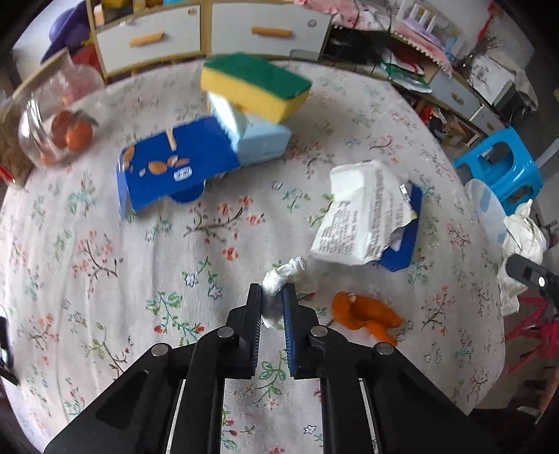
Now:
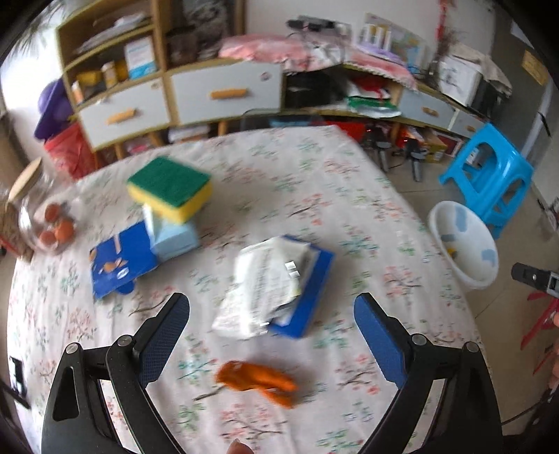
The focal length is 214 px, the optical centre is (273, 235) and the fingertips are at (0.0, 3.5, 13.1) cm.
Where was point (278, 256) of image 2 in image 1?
[391, 177]
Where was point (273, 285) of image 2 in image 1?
[390, 206]
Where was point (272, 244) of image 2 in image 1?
[378, 166]
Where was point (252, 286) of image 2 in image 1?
[371, 203]
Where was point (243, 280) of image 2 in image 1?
[352, 198]
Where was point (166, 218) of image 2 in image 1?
[253, 114]
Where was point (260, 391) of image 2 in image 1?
[370, 328]
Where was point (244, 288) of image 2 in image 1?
[360, 205]
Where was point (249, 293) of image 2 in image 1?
[368, 210]
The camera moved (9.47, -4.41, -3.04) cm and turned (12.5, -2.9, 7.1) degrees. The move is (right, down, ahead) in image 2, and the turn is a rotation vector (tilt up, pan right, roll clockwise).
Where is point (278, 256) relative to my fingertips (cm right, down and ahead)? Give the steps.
Same point in image 1: (391, 177)
Lens distortion: too large to triangulate
Estimated depth ≈ 18.6 cm
Right of the camera = (x − centre x) × depth / focal length = (278 − 273) × 18.6 / 214 = 0.4 cm
Down from the camera = (y − centre y) × depth / focal length = (256 − 235) × 18.6 / 214 = 1.8 cm
From the fingertips = (right, down, depth) − fingertips = (0.4, 1.8, 18.6) − (0.0, 3.5, 13.1) = (0.4, -1.7, 5.5) cm
Between the fingers? no
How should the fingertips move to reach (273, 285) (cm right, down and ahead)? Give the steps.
Same point in image 1: (390, 206)
Lens distortion: too large to triangulate
Estimated depth ≈ 17.2 cm
Right of the camera ≈ 0.0 cm
Down from the camera ≈ 4.2 cm
From the fingertips = (right, down, depth) − fingertips = (0.0, 4.2, 17.2) − (0.0, 3.5, 13.1) = (0.0, 0.7, 4.1) cm
Between the fingers? no
